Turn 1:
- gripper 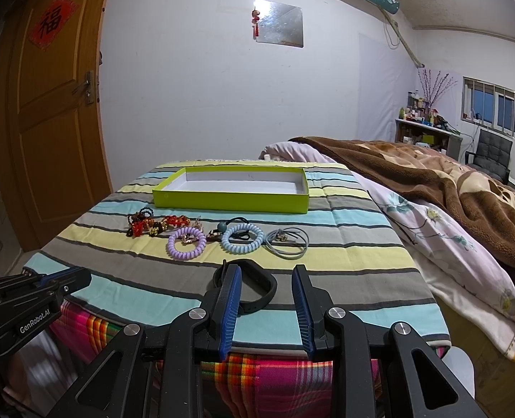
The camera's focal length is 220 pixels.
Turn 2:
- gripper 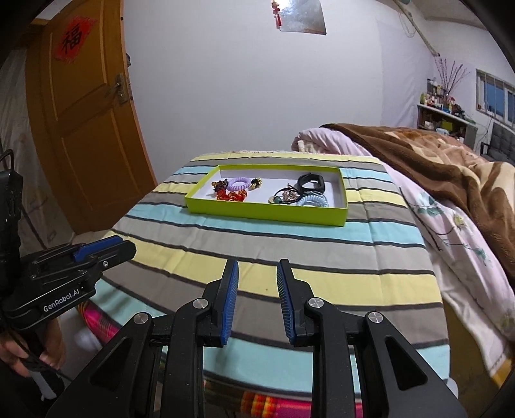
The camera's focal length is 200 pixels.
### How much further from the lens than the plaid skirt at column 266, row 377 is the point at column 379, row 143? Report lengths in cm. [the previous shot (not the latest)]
Approx. 89.7 cm.

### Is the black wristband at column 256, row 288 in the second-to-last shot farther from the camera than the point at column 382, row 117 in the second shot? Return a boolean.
False

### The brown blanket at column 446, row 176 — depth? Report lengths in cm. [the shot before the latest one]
Approx. 55.4 cm.

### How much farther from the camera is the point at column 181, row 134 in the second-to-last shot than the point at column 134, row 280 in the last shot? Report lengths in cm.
113.0 cm.

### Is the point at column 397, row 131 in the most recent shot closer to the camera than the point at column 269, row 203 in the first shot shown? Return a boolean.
False

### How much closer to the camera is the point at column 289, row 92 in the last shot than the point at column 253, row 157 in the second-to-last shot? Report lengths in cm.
37.6 cm.

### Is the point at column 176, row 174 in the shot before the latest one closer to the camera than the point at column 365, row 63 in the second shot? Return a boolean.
True

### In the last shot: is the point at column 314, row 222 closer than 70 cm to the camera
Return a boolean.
True

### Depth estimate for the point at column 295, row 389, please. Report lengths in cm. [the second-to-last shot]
Approx. 11.9 cm.

